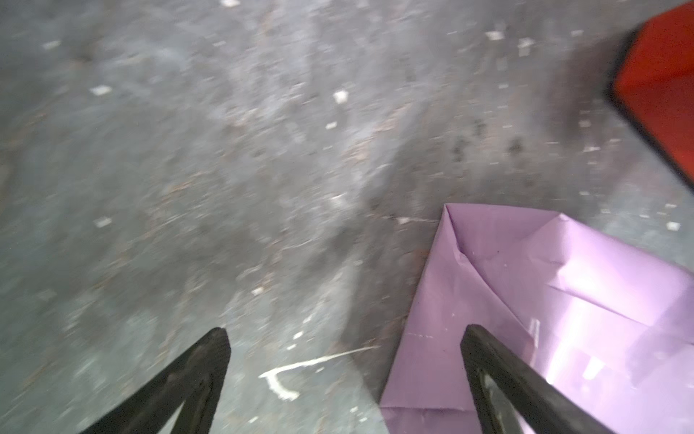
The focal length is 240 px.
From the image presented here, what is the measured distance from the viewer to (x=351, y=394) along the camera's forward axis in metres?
0.152

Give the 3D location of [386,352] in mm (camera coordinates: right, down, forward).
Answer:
(26, 87, 156)

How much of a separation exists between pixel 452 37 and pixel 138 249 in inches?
8.29

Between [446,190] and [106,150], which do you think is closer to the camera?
[106,150]

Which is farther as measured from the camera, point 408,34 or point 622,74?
point 622,74

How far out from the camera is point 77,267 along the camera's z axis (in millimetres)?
116

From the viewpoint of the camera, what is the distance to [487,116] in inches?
6.38

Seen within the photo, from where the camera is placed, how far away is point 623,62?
0.184 metres

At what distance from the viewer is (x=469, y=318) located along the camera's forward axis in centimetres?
12.2

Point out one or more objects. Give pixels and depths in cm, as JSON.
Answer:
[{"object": "paper", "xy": [563, 300], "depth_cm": 9.8}]

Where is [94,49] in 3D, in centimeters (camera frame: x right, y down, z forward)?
(-11.6, -6.8, 11.2)

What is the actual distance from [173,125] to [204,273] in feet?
0.236

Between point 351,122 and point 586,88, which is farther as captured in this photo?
point 586,88

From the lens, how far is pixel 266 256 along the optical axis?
0.135 meters

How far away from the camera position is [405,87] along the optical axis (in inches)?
5.81

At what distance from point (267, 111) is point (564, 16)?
0.707 feet

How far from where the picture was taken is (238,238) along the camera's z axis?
0.131 meters

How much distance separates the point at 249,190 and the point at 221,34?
0.075m
